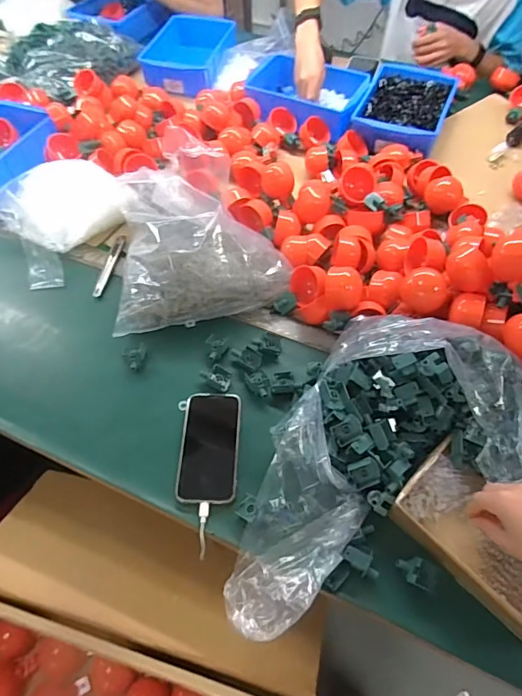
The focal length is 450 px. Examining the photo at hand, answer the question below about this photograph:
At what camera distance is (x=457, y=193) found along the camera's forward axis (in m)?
0.807

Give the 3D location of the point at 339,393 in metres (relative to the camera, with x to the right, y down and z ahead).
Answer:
(0.096, 0.055, 0.552)

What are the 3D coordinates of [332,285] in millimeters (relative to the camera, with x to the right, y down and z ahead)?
(101, -87, 637)

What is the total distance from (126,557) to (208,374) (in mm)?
274

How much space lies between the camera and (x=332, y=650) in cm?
109.8

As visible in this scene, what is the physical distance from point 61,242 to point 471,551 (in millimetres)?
759

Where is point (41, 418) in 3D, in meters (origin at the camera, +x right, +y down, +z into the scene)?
(-0.296, 0.095, 0.614)

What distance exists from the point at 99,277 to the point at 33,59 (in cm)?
66.9

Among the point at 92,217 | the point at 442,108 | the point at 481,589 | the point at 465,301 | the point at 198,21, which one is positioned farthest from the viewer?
the point at 198,21

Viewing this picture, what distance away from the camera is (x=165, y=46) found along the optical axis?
1.107 metres

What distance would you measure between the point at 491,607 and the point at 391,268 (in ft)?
1.522

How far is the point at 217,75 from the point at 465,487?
1.055 m

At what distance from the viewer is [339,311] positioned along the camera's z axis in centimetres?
64.8

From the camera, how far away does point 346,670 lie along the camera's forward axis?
1.075 m

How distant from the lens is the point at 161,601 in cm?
58.3

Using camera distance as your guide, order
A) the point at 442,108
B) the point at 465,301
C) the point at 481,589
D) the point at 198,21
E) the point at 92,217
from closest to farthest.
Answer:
the point at 481,589, the point at 465,301, the point at 92,217, the point at 442,108, the point at 198,21

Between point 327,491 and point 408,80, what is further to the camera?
point 408,80

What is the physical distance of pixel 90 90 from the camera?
40.38 inches

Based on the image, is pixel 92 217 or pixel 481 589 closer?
pixel 481 589

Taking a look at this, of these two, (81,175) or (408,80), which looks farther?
(408,80)

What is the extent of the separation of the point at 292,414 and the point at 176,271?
272mm

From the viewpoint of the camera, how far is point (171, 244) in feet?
2.223

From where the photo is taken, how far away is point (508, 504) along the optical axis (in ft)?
1.446
